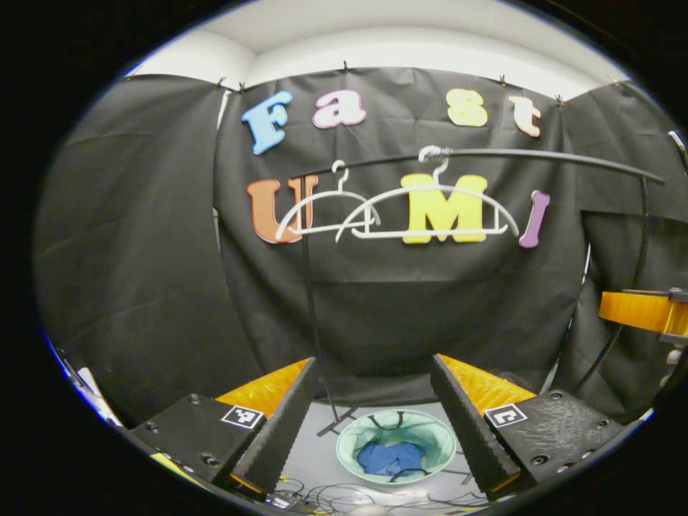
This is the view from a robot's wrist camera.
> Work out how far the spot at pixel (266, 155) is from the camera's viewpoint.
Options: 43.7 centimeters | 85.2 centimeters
85.2 centimeters
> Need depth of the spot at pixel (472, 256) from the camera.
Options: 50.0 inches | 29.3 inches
29.3 inches
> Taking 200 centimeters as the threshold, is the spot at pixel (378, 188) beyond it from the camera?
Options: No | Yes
No
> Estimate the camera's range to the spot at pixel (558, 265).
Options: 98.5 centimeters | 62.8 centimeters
62.8 centimeters
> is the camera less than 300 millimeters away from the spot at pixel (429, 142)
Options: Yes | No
No
